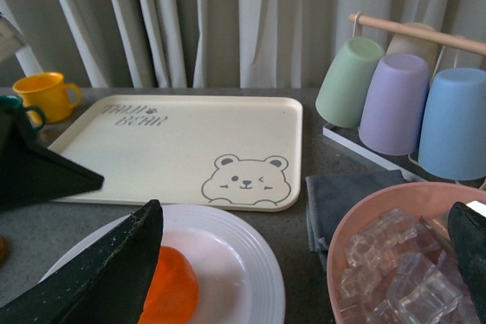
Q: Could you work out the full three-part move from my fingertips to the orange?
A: Left 92 millimetres, down 178 millimetres, forward 94 millimetres
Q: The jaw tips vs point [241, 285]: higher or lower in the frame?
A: Higher
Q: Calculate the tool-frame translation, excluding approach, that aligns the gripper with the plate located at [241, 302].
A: Left 40 millimetres, down 212 millimetres
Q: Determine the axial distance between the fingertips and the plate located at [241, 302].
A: 112 millimetres
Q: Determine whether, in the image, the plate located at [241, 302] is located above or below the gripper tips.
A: Below
